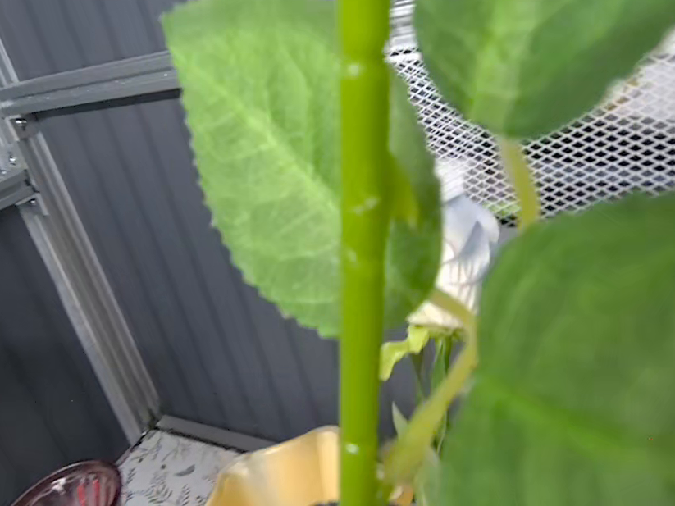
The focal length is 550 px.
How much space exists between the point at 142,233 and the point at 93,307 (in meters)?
0.166

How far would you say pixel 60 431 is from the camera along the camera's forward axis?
778 mm

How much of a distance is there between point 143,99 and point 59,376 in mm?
403

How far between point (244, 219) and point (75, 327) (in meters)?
0.776

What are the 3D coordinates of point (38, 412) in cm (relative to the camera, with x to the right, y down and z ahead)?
(-38.8, 19.1, 75.2)

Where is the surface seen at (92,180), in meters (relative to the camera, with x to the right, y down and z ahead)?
(-0.296, -0.085, 0.679)

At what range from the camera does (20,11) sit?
60.5cm

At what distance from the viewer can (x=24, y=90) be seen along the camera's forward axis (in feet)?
2.088

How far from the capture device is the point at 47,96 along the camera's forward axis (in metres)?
0.622

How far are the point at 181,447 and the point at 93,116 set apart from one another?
421mm

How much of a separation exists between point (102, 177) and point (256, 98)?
64.3cm

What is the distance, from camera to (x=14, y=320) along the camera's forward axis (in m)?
0.717

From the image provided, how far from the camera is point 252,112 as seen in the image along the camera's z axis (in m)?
0.086

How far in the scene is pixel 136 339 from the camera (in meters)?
0.802

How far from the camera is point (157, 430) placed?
0.850m

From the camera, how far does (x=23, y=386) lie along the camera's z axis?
731 millimetres

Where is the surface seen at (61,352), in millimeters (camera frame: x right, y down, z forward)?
(-372, 122, 773)
